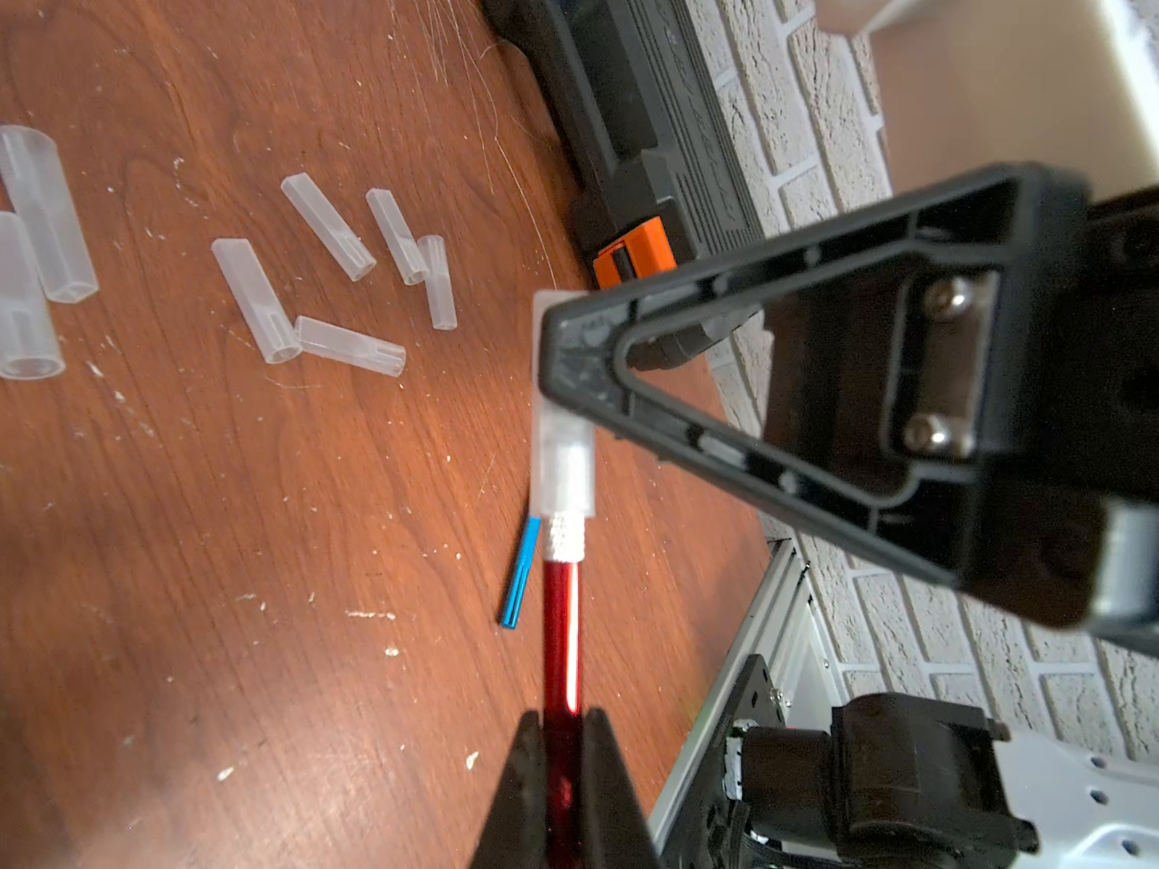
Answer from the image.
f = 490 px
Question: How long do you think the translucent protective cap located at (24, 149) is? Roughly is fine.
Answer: 5 cm

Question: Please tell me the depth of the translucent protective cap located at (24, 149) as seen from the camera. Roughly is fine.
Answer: 13 cm

